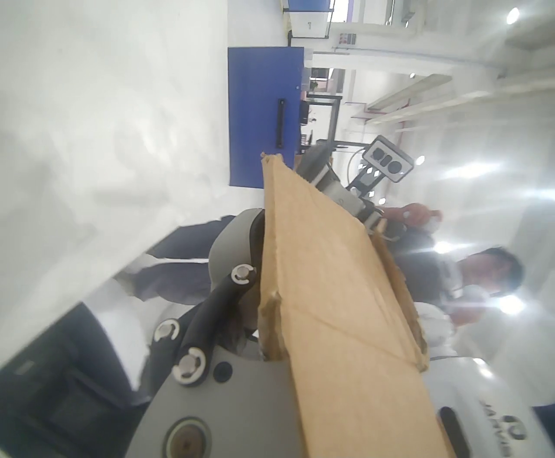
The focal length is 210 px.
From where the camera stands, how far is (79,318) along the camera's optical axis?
0.50 metres

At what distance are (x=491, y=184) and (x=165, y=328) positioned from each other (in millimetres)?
5921

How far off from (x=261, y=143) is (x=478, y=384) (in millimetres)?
695

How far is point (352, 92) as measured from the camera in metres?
5.91

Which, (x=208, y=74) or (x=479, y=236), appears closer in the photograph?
(x=208, y=74)

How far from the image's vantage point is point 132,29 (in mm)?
226

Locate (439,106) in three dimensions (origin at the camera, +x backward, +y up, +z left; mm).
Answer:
(-4808, 3025, -4201)

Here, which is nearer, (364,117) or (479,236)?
(479,236)

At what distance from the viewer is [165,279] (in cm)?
92.5

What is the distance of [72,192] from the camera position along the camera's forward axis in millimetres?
190

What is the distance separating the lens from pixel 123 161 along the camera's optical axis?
0.25 metres

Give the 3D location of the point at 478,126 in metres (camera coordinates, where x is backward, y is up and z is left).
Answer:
(-4.124, 2.208, -4.538)

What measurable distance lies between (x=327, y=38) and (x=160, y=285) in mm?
5905

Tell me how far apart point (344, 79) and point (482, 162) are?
4.04 metres

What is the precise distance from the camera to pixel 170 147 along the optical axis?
335 millimetres

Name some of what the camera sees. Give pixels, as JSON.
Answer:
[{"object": "carton", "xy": [338, 312]}]

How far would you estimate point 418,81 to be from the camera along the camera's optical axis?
489.3 cm

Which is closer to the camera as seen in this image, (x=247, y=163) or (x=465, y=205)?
(x=247, y=163)
